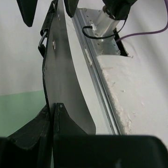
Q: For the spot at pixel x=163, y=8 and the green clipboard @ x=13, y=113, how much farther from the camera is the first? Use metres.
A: 0.537m
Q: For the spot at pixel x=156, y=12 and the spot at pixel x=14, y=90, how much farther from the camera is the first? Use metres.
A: 0.463m
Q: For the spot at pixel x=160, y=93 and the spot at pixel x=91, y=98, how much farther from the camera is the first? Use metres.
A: 0.117m
